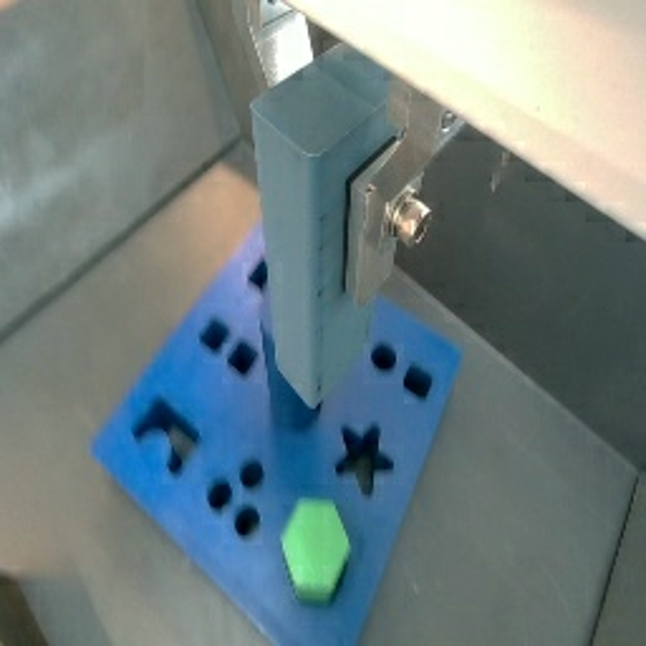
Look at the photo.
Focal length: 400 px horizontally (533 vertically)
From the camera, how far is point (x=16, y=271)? roughly 16.3 in
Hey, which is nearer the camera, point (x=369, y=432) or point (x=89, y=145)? point (x=369, y=432)
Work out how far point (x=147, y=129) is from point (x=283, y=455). roughly 14.1 in
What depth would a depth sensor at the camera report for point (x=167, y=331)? roughly 16.4 in
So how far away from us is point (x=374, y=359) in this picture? roughly 14.4 in
